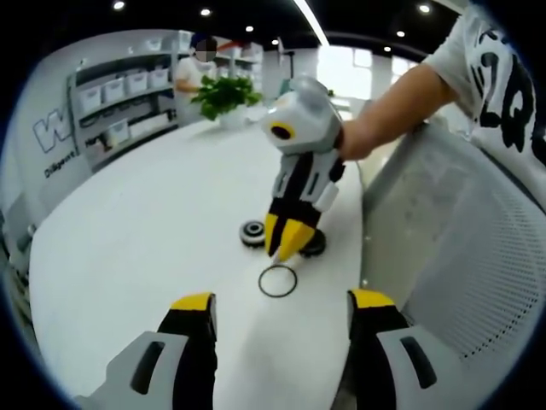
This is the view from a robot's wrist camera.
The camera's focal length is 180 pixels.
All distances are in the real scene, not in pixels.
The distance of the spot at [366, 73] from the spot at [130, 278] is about 529 cm.
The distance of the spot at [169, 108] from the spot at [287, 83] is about 187 cm.
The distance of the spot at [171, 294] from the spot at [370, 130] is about 33 cm.
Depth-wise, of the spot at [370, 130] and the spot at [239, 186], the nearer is the spot at [370, 130].
